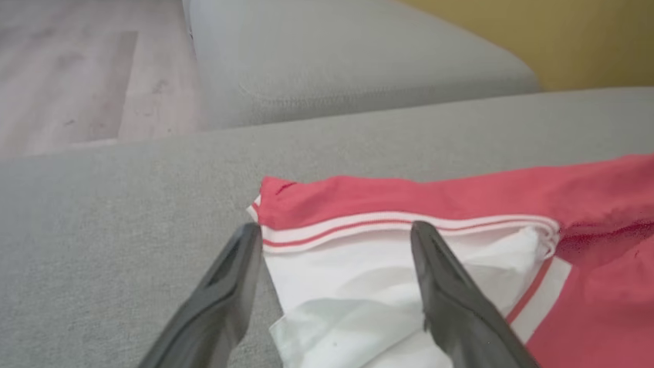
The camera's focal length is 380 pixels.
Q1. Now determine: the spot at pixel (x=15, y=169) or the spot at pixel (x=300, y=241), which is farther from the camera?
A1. the spot at pixel (x=15, y=169)

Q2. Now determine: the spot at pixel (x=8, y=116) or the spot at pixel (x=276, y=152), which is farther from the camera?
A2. the spot at pixel (x=8, y=116)

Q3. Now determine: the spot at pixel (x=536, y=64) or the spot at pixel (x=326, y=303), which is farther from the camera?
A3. the spot at pixel (x=536, y=64)

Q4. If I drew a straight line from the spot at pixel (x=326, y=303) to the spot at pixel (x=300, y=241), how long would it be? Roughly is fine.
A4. about 46 mm

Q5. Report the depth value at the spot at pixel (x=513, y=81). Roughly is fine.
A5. about 618 mm

